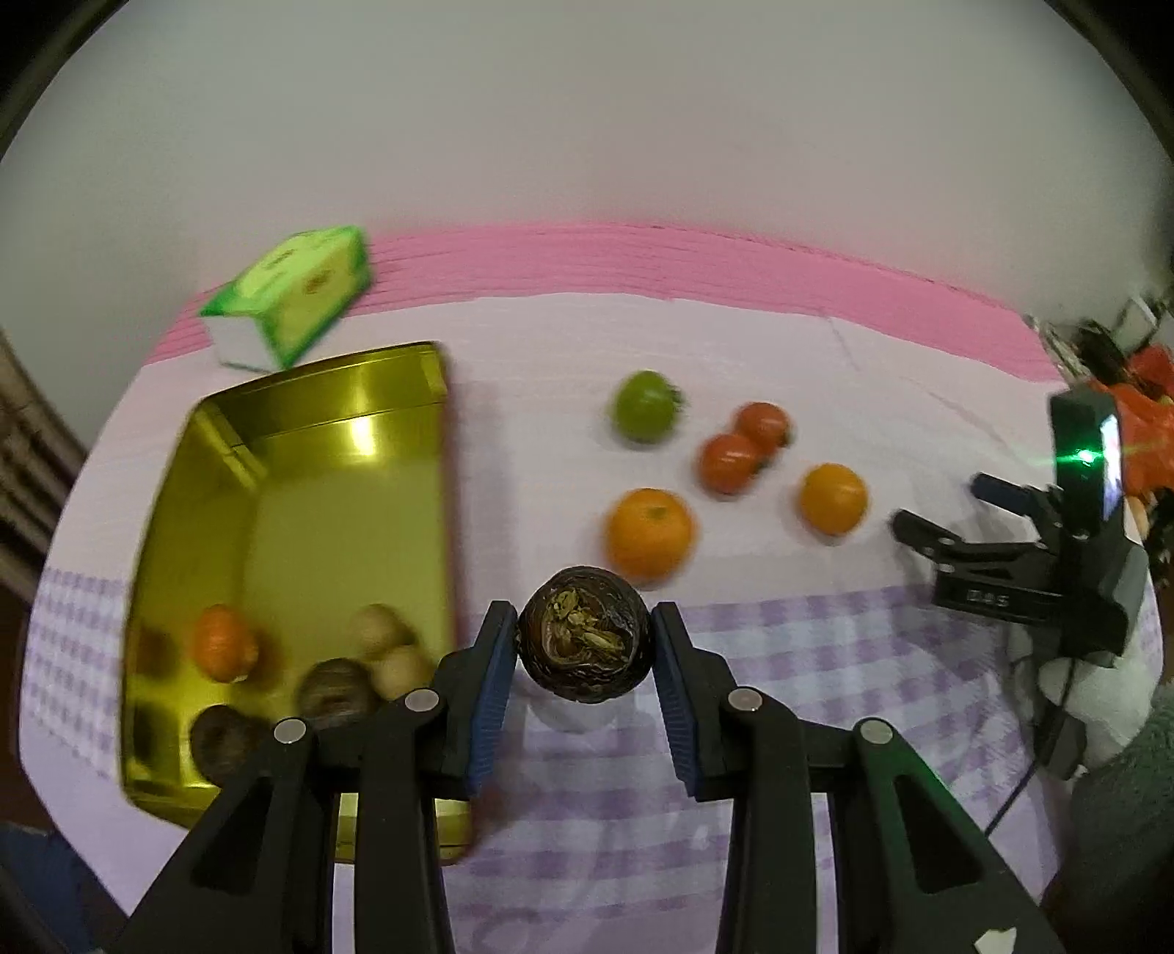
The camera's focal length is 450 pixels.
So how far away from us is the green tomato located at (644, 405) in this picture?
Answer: about 234mm
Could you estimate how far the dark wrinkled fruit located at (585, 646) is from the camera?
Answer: about 104mm
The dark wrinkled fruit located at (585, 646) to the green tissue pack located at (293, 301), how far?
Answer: about 330mm
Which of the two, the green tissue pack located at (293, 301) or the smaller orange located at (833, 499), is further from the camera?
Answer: the green tissue pack
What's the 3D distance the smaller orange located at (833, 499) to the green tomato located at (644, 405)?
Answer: about 111mm
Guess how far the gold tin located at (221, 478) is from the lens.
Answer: about 224mm
